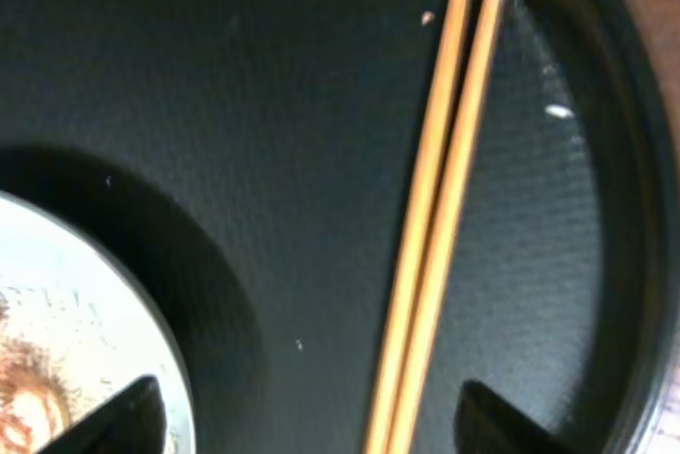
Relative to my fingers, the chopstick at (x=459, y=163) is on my right.
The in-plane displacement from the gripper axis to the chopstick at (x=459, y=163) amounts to 2.0 inches to the right and 1.0 inches up.
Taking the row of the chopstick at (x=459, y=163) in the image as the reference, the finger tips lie below it.
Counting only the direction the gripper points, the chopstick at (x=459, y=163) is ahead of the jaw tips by 3.2 inches.
